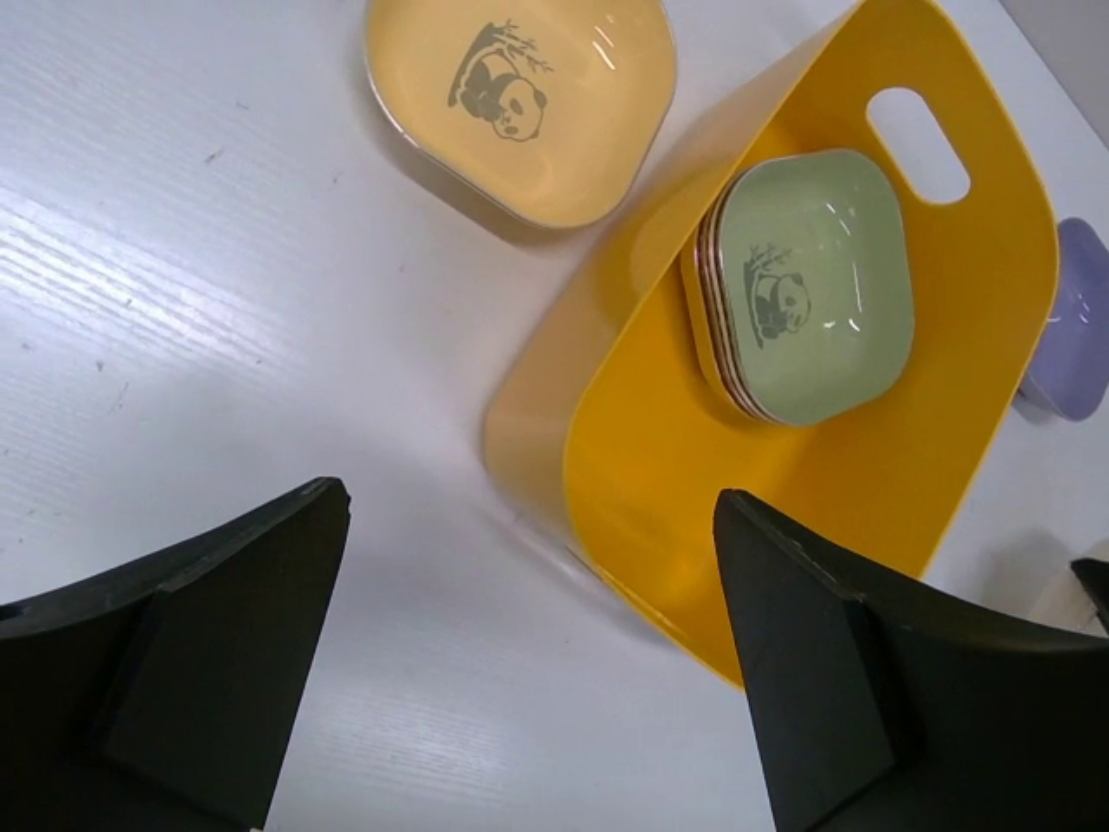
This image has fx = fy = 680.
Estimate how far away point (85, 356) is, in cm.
26.5
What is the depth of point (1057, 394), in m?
0.58
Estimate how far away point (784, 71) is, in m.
0.30
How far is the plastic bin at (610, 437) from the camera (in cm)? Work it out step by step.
Real size ≈ 22.6 cm
Edge pixels: (645, 196), (979, 460)
Apparent size = √((979 − 645)² + (460 − 196)²) = 426 px
Depth = focal length × real size / apparent size = 680 × 22.6 / 426 = 36.1 cm
